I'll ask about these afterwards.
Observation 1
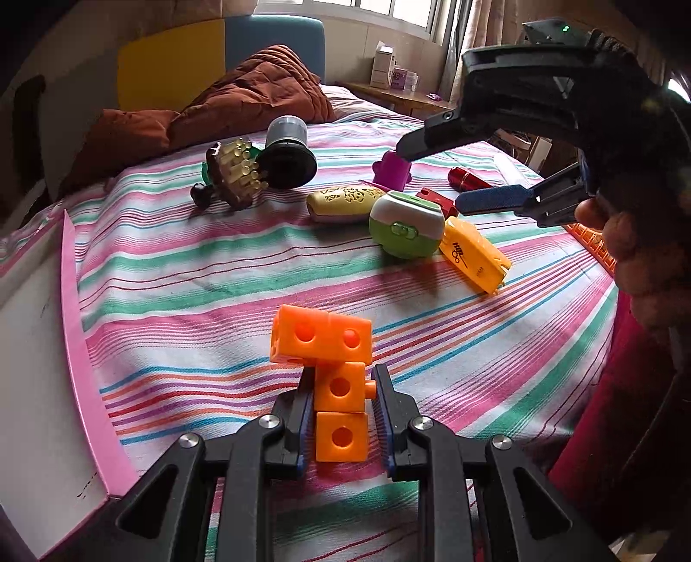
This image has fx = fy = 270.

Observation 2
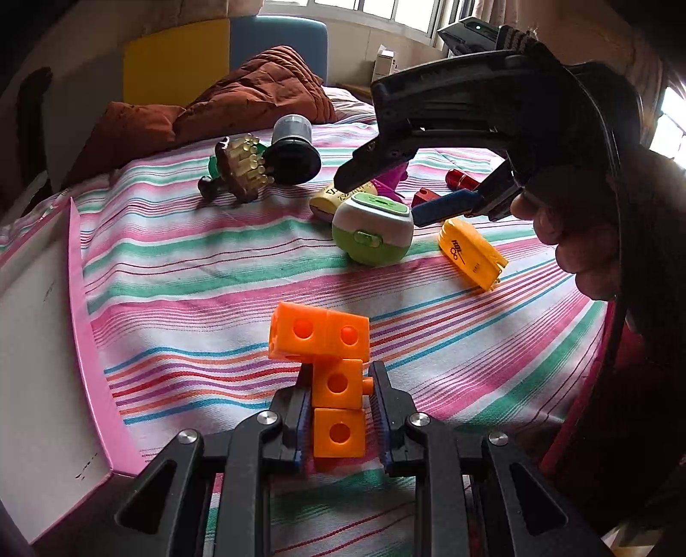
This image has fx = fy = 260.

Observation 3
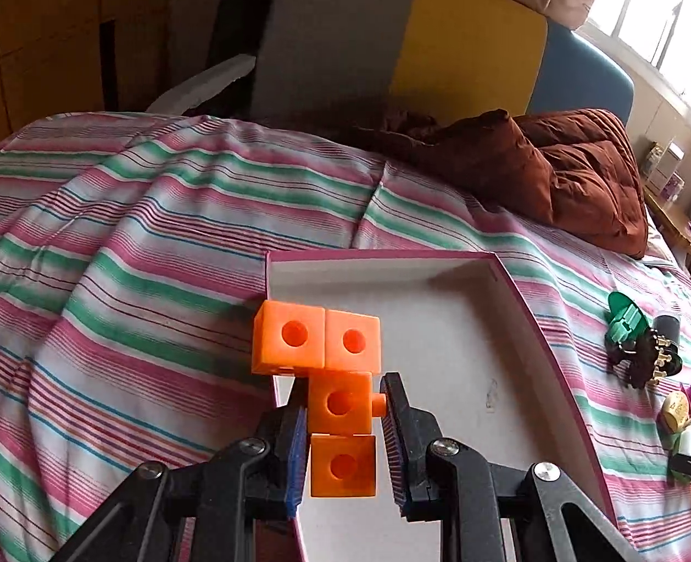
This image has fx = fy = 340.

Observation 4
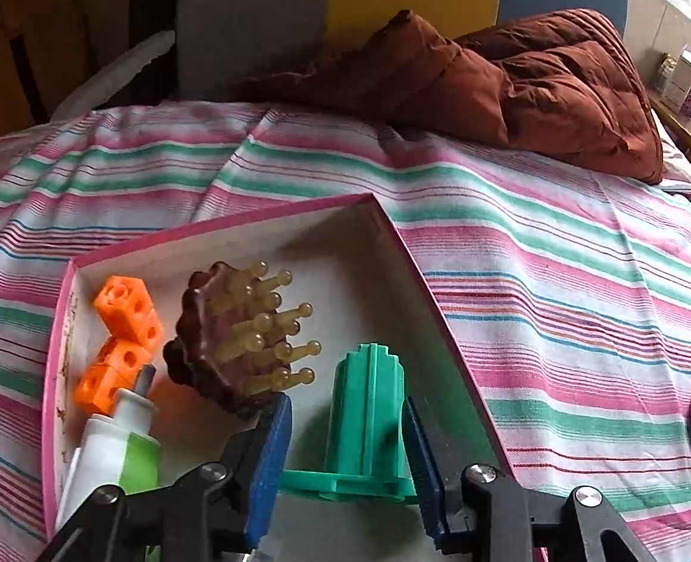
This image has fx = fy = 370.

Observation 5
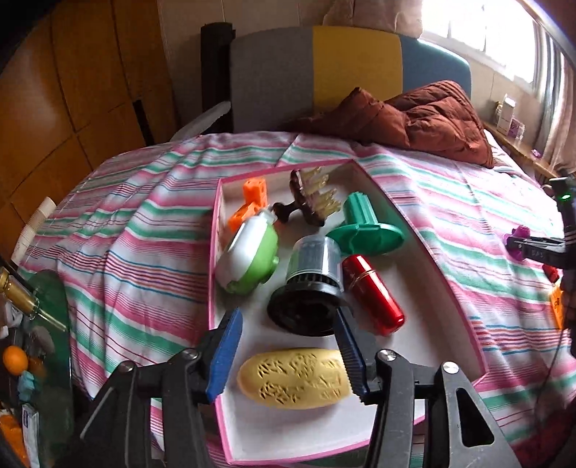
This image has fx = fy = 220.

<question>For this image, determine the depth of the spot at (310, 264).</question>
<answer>0.149m.</answer>
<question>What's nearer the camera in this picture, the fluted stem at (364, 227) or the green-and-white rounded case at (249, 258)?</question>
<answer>The green-and-white rounded case.</answer>
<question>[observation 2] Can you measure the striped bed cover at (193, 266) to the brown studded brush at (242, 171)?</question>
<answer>0.088m.</answer>
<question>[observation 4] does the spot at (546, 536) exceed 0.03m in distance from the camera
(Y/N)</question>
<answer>Y.</answer>
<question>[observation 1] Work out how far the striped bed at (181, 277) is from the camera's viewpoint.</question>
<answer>0.154m.</answer>
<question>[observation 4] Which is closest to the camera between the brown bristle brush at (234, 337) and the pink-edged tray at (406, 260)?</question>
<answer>The brown bristle brush.</answer>
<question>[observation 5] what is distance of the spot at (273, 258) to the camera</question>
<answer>0.178m.</answer>
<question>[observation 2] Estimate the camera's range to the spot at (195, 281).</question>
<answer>0.151m.</answer>
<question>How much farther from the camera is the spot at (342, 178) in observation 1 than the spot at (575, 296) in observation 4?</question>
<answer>0.053m.</answer>
